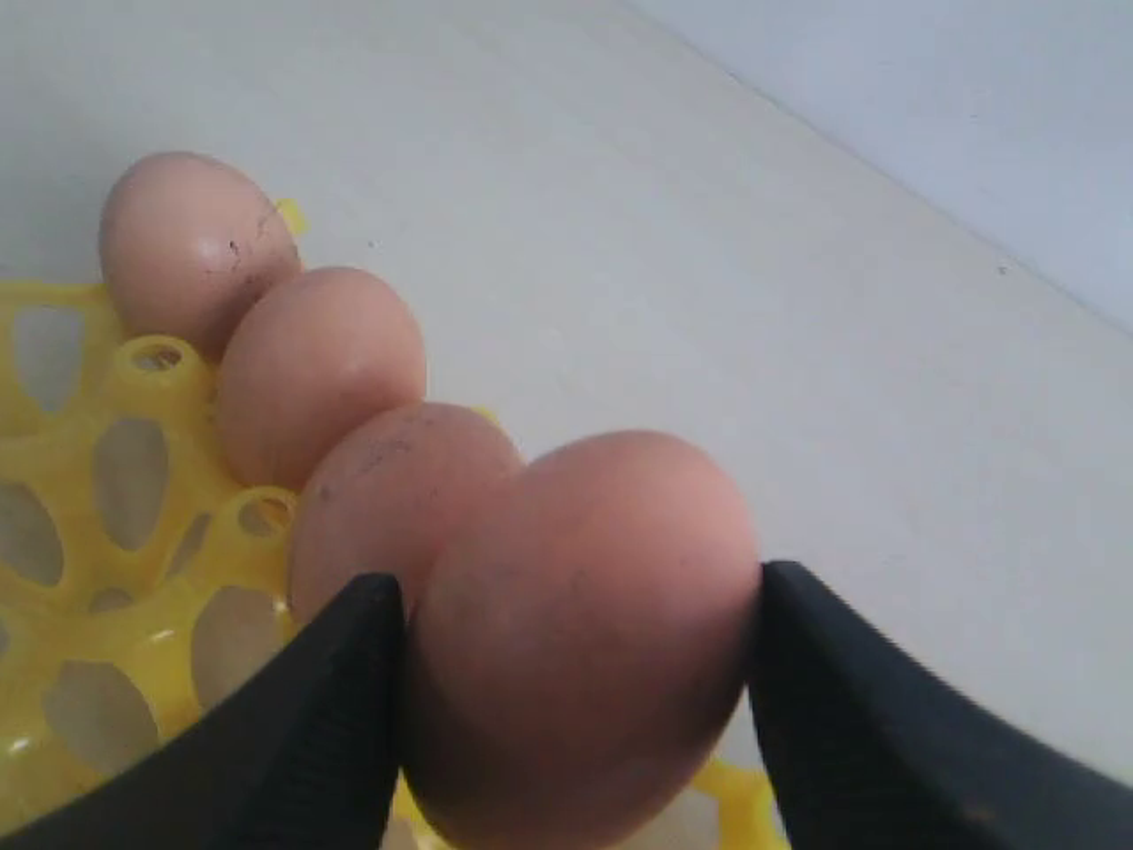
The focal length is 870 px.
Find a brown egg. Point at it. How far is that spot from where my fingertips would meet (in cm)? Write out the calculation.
Where the fingertips would meet: pixel (575, 635), depth: about 12.0 cm
Brown egg: pixel (579, 629), depth: about 9.1 cm
Ahead = object depth - fingertip depth = 9.1 - 12.0 = -2.9 cm
Right of the fingertips: about 0.0 cm
Down from the fingertips: about -0.9 cm
Total distance = sqrt(ahead^2 + right^2 + down^2) = sqrt((-2.9)^2 + 0.0^2 + (-0.9)^2) = 3.0 cm
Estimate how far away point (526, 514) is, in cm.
9.8
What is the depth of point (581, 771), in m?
0.091
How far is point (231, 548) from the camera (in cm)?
16.2
